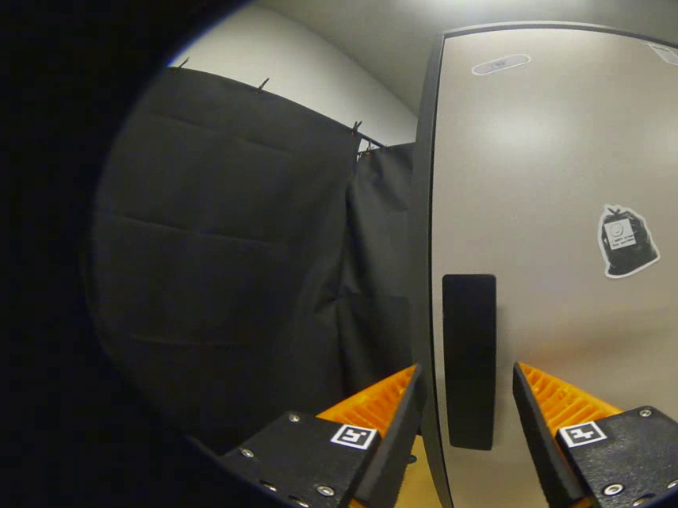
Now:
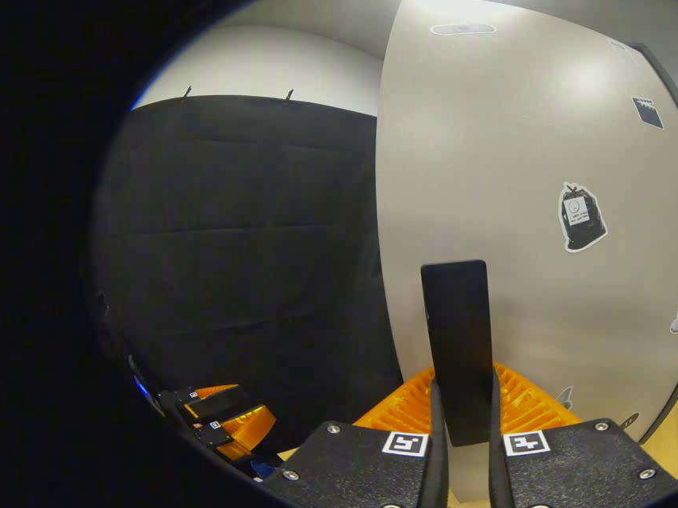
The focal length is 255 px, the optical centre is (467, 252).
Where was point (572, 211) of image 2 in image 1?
[614, 235]
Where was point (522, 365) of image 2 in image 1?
hidden
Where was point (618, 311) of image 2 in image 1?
[654, 344]
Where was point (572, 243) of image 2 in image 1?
[614, 269]
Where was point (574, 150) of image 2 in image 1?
[614, 170]
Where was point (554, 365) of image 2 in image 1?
hidden
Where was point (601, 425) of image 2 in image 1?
on the gripper
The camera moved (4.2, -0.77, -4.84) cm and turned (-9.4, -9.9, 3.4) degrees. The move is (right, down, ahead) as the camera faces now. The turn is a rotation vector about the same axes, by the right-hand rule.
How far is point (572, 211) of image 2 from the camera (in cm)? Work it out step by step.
Match in image 1: (614, 235)
Lens distortion: too large to triangulate
Estimated depth ~ 16.9 cm
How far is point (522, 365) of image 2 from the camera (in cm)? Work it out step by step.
Match in image 1: hidden, so can't triangulate
Estimated depth ~ 17.2 cm
